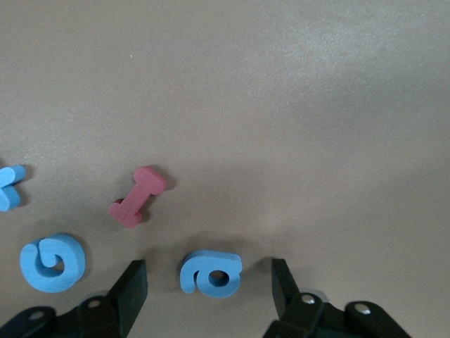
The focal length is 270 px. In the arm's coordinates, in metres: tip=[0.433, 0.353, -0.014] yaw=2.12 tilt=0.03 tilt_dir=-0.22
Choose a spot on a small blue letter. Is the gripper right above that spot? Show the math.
Small blue letter: at (211, 272)
Going straight down, the gripper lands at: (208, 269)
Error right in the picture ~ 0.002 m
Error up in the picture ~ 0.002 m
Picture right, in the arm's axes = (cos(yaw), sin(yaw)) = (cos(2.12), sin(2.12)) = (-0.522, 0.853)
Picture up, in the arm's axes = (-sin(yaw), cos(yaw)) = (-0.853, -0.522)
Move = error right * picture right + error up * picture up = 0.002 * (-0.522, 0.853) + 0.002 * (-0.853, -0.522) = (-0.003, 0.001) m
Target = tip + move = (0.433, 0.353) + (-0.003, 0.001) = (0.430, 0.354) m
Distance to move = sqrt((-0.003)**2 + 0.001**2) = 0.003 m
Lined up (within 0.02 m)? 0.003 < 0.02, so yes
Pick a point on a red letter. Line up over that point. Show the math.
Red letter: at (138, 198)
Going straight down, the gripper lands at: (208, 269)
Error right in the picture ~ -0.034 m
Error up in the picture ~ 0.048 m
Picture right, in the arm's axes = (cos(yaw), sin(yaw)) = (cos(2.12), sin(2.12)) = (-0.522, 0.853)
Picture up, in the arm's axes = (-sin(yaw), cos(yaw)) = (-0.853, -0.522)
Move = error right * picture right + error up * picture up = -0.034 * (-0.522, 0.853) + 0.048 * (-0.853, -0.522) = (-0.023, -0.054) m
Target = tip + move = (0.433, 0.353) + (-0.023, -0.054) = (0.410, 0.299) m
Distance to move = sqrt((-0.023)**2 + (-0.054)**2) = 0.059 m
Lined up already (within 0.02 m)? 0.059 >= 0.02, so no
